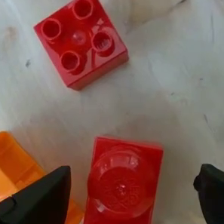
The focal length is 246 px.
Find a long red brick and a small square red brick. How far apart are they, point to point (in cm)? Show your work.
Long red brick: pixel (120, 198), depth ≈ 9.1 cm
Small square red brick: pixel (81, 39), depth ≈ 10.6 cm
Difference in the image plane ≈ 6.7 cm
Depth difference = 10.6 - 9.1 = 1.5 cm
Distance = √(difference in the image plane² + depth difference²) = √(6.7² + 1.5²) = 6.9 cm
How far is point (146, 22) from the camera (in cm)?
12.2
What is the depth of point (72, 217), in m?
0.115
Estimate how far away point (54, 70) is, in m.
0.128
